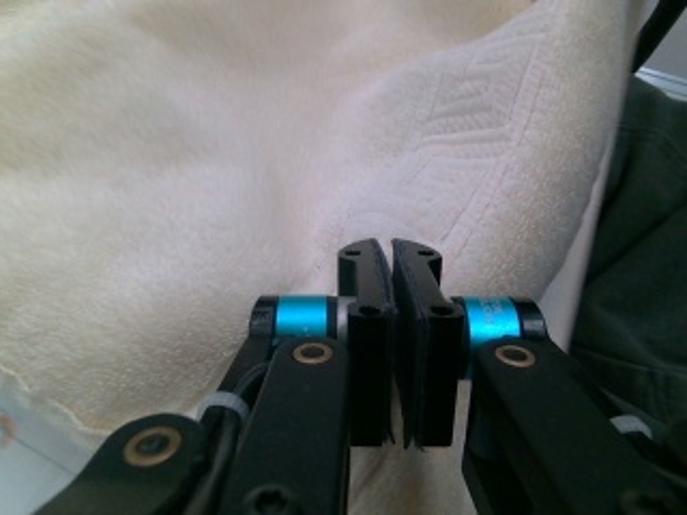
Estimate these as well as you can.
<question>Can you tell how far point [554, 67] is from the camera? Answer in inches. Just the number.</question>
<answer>6</answer>
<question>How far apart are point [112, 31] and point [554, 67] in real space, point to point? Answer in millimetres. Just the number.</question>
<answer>175</answer>
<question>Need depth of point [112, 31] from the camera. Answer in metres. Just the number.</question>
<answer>0.19</answer>
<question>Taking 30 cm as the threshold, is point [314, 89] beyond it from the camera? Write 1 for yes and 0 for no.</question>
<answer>0</answer>
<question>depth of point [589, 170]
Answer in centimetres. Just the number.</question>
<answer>15</answer>
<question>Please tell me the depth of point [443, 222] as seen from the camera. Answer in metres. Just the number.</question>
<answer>0.15</answer>
